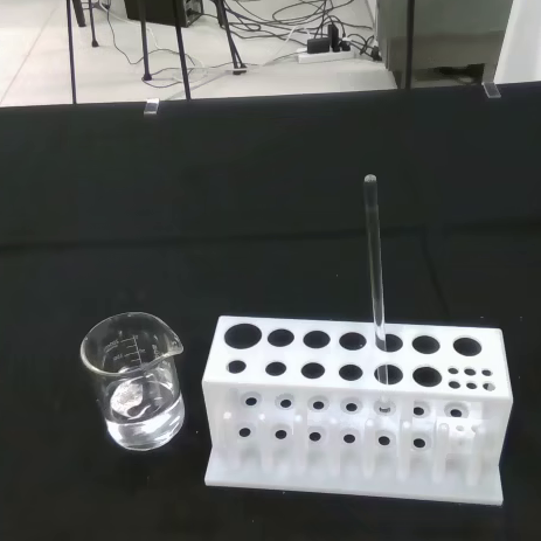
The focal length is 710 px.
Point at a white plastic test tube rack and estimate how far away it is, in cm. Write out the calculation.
Location: (304, 417)
Edges: (204, 397), (509, 417)
Size in pixels = √((509 - 204)² + (417 - 397)²) = 306 px
Real size ≈ 22.6 cm
Distance from the camera = focal length × real size / size in pixels = 710 × 22.6 / 306 = 52.4 cm
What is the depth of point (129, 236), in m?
0.81
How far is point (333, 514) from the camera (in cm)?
54.2
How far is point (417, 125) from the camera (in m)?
0.98
